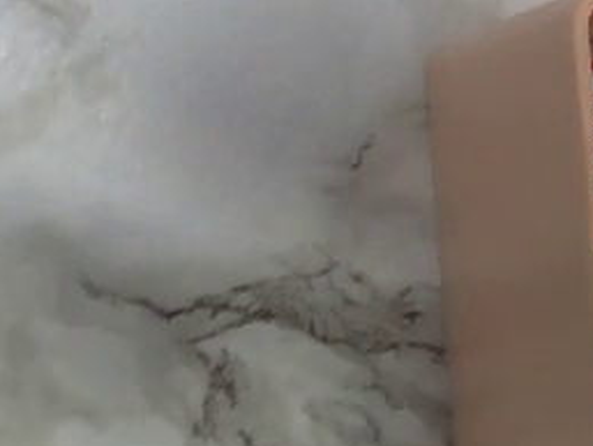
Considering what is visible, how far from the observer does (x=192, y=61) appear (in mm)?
199

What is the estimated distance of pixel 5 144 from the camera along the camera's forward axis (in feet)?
0.650

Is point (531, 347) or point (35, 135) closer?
point (531, 347)

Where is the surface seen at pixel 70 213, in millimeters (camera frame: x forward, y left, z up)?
(200, 45, 2)

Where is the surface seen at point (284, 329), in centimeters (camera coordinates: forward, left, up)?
(20.6, 0.2, -2.1)

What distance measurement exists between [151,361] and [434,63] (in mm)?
82

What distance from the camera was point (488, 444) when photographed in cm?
18.4

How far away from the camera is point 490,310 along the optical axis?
172 millimetres

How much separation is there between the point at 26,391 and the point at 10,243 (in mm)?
30

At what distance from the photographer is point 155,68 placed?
0.199 meters

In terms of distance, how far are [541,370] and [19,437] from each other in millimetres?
109

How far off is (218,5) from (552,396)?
0.332 ft

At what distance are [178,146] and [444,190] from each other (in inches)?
2.10

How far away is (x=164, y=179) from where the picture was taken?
7.91 inches

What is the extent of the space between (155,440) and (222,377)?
0.018 metres

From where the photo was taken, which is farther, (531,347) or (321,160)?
(321,160)

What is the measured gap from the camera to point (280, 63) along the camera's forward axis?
200 millimetres

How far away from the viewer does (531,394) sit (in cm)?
15.3

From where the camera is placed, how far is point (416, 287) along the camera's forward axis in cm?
20.6

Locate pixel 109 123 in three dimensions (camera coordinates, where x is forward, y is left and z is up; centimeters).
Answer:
(19.9, 3.7, 2.0)
